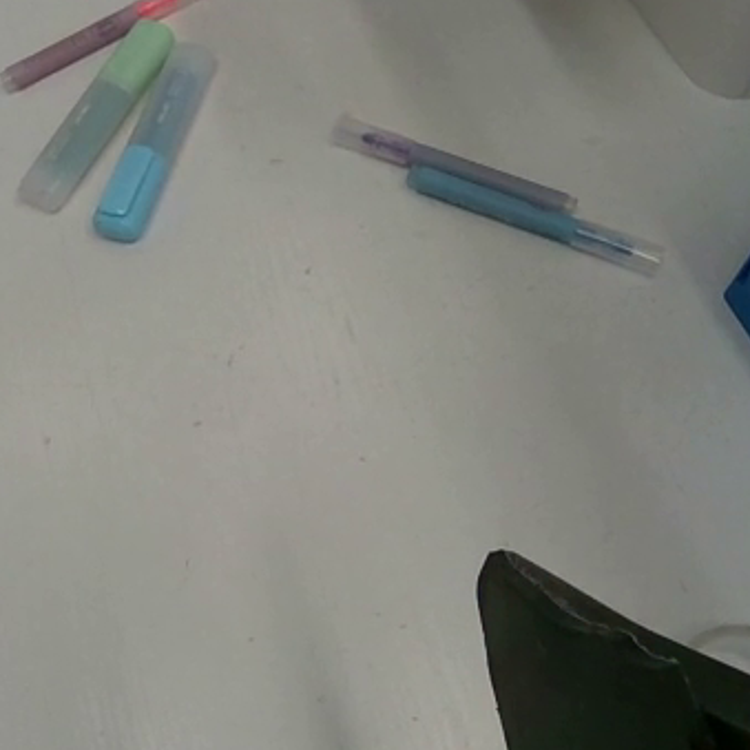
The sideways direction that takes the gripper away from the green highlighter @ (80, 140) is right.
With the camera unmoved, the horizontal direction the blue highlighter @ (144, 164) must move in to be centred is right.
